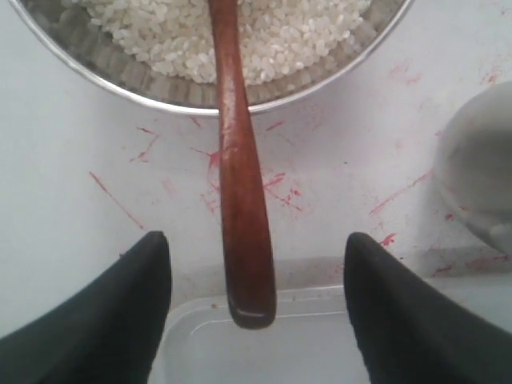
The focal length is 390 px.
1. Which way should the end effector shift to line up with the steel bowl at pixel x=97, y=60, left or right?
left
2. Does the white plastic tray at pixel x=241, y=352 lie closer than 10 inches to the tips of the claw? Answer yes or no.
yes
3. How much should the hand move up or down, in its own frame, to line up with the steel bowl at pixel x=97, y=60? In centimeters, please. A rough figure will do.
up 6 centimeters
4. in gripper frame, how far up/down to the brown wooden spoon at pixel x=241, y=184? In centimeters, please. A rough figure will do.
up 3 centimeters
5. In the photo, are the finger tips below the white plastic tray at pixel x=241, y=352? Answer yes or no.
no
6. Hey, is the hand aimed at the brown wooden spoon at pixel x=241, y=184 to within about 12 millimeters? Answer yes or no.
no
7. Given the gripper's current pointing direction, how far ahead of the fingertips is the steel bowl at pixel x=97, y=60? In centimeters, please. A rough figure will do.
around 3 centimeters
